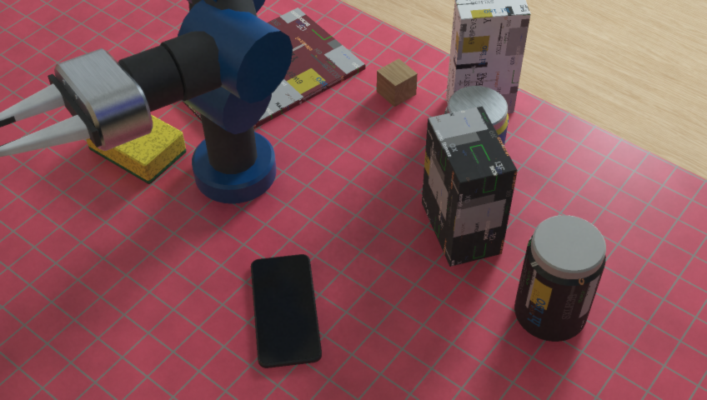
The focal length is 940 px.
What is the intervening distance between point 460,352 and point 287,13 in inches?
24.57

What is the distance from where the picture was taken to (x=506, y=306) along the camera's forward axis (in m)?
1.082

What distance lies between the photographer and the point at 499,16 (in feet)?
3.777

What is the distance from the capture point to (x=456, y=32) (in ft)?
3.882

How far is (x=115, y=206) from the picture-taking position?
1184 millimetres

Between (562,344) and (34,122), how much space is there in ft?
2.491

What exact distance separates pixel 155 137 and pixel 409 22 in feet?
4.326

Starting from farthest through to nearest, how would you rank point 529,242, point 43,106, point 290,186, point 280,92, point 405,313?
point 280,92
point 290,186
point 405,313
point 529,242
point 43,106

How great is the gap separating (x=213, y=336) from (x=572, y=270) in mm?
404

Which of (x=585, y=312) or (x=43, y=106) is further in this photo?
(x=585, y=312)

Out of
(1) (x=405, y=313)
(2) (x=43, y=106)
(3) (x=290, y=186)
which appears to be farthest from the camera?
(3) (x=290, y=186)

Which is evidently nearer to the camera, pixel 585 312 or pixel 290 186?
pixel 585 312

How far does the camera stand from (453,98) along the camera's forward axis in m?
1.145

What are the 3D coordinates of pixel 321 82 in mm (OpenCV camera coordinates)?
(-45, -166, 1315)

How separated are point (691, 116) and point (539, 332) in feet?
4.354

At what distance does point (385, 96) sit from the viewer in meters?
1.300

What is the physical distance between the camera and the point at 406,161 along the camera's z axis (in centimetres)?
122.9

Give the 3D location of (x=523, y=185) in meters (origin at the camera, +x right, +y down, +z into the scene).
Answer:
(0.219, -0.019, 1.201)

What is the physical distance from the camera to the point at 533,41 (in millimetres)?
2358

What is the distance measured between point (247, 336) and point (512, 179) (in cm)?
34.5

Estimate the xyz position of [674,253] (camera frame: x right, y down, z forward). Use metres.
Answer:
(0.386, 0.065, 1.128)

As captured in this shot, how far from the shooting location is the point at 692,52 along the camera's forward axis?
2324 millimetres

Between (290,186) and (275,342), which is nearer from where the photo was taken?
(275,342)
